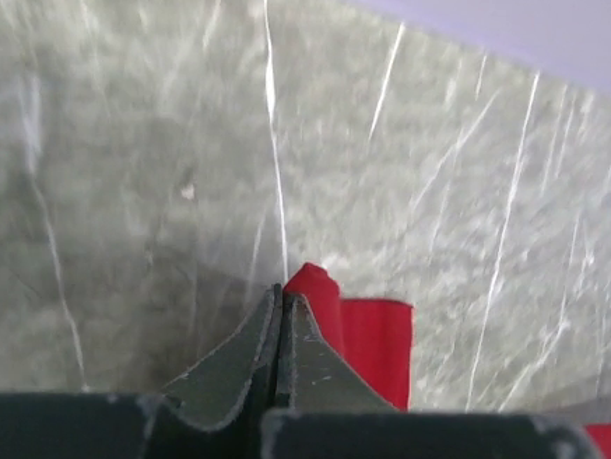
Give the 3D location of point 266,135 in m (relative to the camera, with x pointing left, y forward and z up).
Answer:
(0.017, 0.243, 0.042)

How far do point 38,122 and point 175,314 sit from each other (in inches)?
3.45

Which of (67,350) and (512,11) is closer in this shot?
(67,350)

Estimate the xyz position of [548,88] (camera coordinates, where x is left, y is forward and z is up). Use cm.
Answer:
(-18.0, 40.4, 10.4)

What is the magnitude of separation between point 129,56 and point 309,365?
15.3 centimetres

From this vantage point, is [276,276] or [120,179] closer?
[120,179]

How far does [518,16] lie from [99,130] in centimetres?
22.1

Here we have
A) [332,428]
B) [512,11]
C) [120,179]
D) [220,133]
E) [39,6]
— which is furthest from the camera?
[512,11]

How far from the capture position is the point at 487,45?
341 mm

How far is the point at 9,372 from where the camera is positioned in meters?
0.182

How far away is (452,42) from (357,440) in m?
0.330

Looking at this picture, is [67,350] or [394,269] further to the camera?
[394,269]

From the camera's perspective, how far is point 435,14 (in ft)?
0.965

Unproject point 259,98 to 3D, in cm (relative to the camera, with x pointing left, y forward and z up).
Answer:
(2.0, 23.8, 5.7)

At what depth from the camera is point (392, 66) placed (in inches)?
11.46

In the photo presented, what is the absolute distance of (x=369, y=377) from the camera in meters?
0.290

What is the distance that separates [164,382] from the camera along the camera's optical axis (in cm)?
21.9

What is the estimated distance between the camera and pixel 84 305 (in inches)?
7.73

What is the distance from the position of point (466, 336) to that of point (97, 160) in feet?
0.858

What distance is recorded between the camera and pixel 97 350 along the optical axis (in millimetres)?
201

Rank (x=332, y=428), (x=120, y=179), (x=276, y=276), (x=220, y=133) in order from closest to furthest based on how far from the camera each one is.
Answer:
(x=332, y=428), (x=120, y=179), (x=220, y=133), (x=276, y=276)

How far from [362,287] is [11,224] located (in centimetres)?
17.2

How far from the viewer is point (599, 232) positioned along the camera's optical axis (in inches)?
19.11
